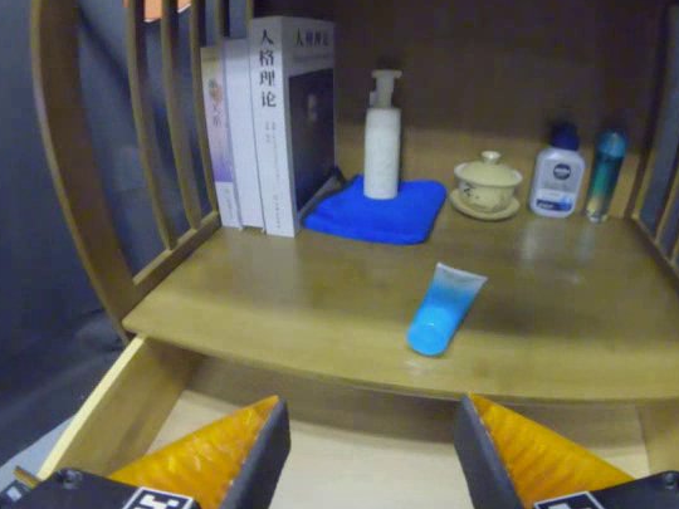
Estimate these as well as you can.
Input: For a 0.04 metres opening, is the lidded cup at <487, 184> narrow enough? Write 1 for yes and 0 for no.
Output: 0
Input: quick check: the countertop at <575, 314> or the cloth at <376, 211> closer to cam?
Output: countertop
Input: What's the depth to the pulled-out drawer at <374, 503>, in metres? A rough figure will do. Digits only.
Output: 0.27
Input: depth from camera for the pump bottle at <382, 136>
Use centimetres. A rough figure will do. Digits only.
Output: 47
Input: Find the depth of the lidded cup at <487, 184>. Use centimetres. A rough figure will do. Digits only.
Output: 44
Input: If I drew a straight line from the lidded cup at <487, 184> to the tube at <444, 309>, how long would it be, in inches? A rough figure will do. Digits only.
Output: 8
